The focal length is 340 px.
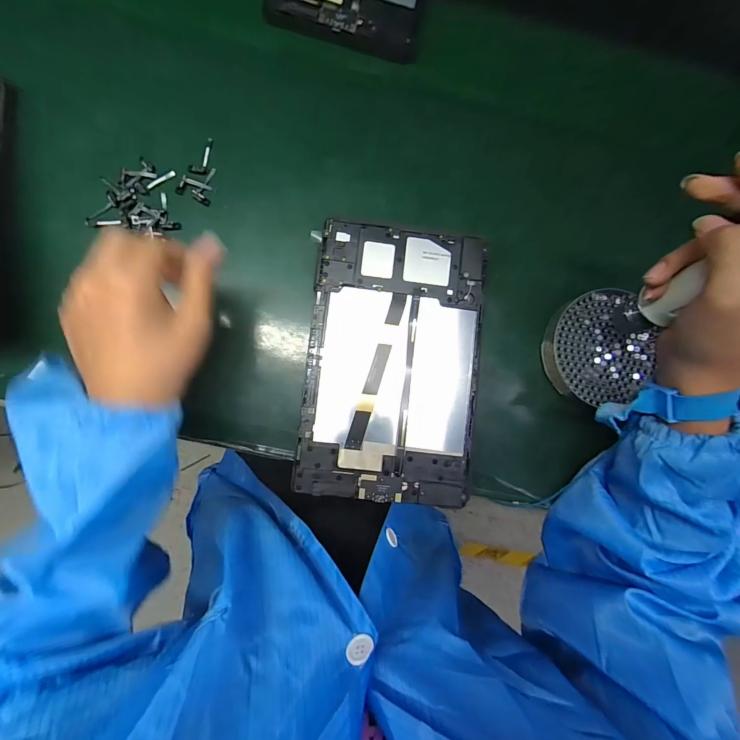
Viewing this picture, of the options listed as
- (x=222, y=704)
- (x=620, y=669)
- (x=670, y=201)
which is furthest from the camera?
(x=670, y=201)

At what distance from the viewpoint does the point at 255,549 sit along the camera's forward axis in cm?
29.7

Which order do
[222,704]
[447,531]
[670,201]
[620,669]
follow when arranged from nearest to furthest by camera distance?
[222,704], [620,669], [670,201], [447,531]

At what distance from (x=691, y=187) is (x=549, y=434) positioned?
8.63 inches

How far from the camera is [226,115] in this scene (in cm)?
33.3

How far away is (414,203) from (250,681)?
0.408 m

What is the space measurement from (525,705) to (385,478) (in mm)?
173

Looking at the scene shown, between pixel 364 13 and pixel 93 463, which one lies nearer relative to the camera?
pixel 93 463

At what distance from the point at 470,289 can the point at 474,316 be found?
0.025m

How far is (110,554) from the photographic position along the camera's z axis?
238 millimetres

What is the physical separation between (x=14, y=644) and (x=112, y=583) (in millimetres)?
52

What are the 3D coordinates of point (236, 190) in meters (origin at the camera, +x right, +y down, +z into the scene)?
(-0.129, -0.174, 0.330)

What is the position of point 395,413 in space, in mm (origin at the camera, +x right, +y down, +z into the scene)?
(23, 38, 298)

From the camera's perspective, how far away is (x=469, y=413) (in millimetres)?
302

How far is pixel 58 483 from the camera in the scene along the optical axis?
0.673ft

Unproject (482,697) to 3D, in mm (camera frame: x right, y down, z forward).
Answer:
(74, 215, 222)

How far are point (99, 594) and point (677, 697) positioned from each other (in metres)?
0.400

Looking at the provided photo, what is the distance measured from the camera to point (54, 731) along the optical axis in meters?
0.190

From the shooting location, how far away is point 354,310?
0.305 m

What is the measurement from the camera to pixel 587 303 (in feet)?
1.089

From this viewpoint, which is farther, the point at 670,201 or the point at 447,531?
the point at 447,531

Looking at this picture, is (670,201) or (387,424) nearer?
(387,424)

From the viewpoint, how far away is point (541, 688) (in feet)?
0.820
